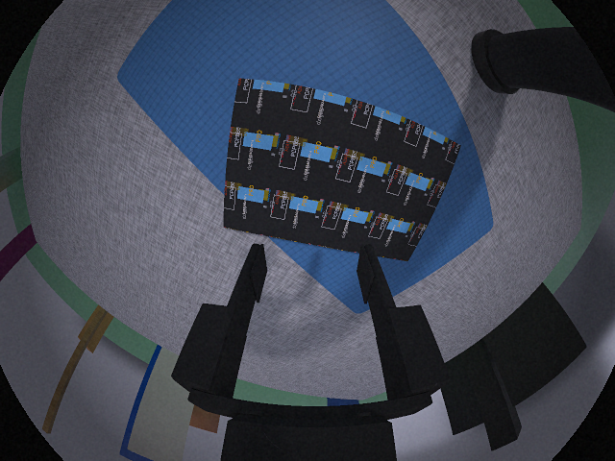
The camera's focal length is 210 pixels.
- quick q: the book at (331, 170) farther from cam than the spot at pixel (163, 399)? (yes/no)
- No
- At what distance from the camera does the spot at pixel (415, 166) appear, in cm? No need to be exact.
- It's roughly 20 centimeters from the lens.
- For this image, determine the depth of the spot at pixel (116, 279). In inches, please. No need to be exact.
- The depth is 13 inches.
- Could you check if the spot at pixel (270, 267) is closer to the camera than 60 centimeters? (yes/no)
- Yes
